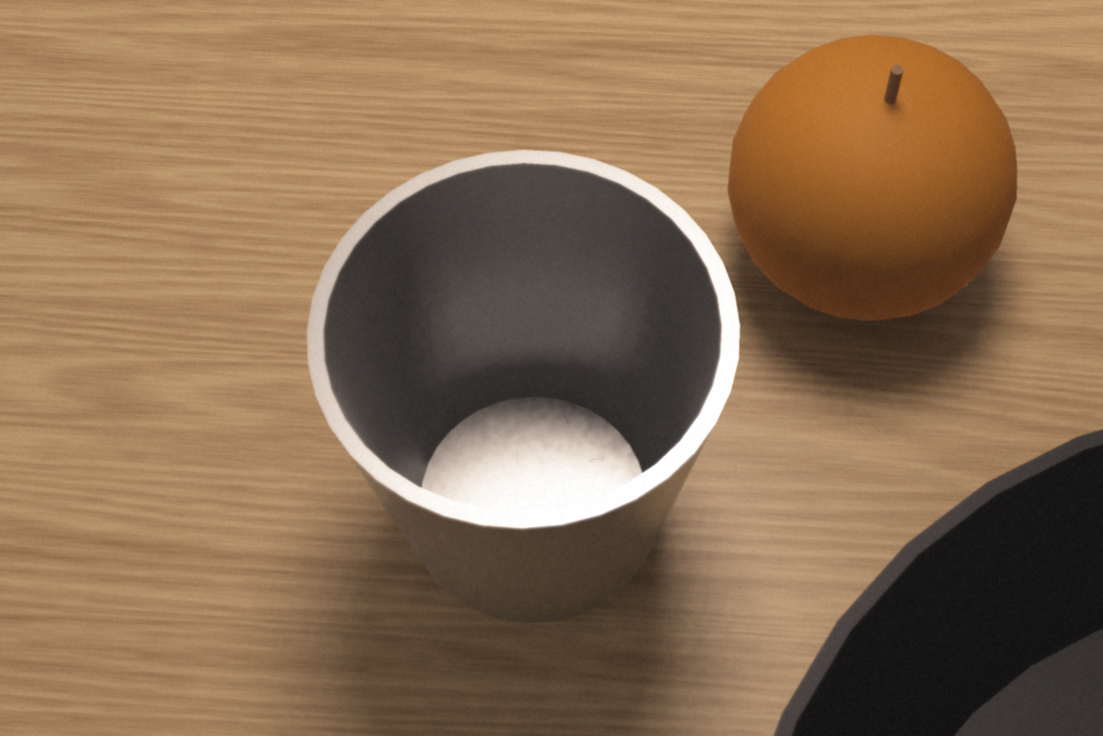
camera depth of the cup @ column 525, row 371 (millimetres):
402
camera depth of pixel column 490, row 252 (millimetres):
369
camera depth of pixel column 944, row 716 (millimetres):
367
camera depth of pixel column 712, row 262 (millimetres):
339
